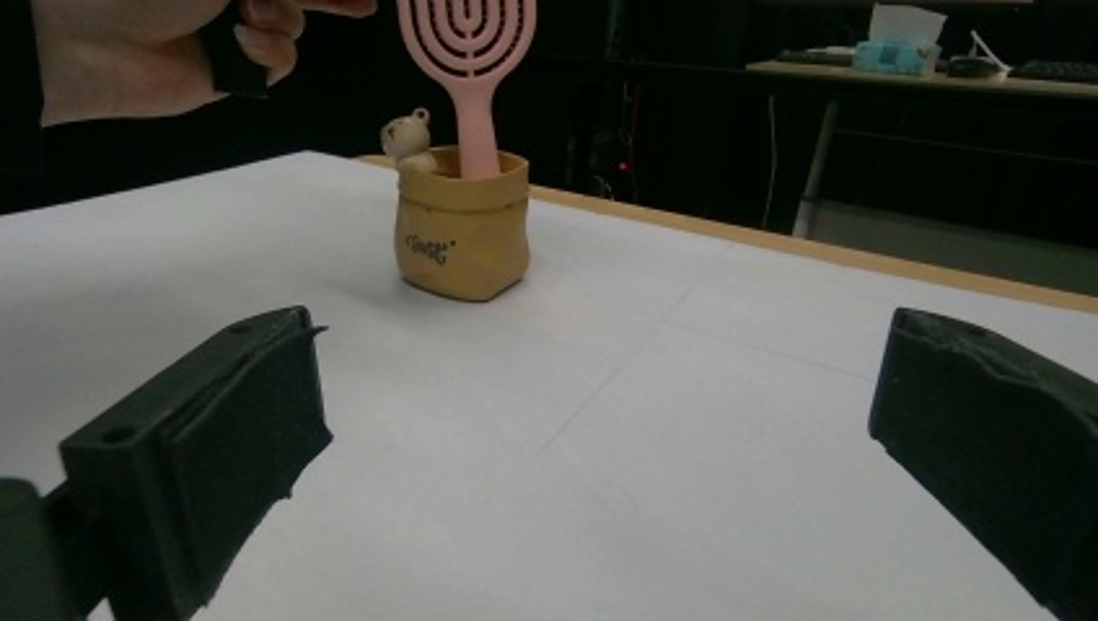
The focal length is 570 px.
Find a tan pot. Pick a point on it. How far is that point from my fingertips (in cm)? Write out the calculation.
Where the fingertips would meet: pixel (592, 343), depth ≈ 11.2 cm
Tan pot: pixel (459, 236), depth ≈ 31.8 cm
Forward = object depth - fingertip depth = 31.8 - 11.2 = 20.6 cm
Right of the fingertips ≈ -5.8 cm
Down from the fingertips ≈ -4.8 cm
Straight-line distance = √(forward² + right² + down²) = √(20.6² + (-5.8)² + (-4.8)²) = 21.9 cm
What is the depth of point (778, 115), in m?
1.557
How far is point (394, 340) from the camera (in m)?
0.300
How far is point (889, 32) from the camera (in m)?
1.107
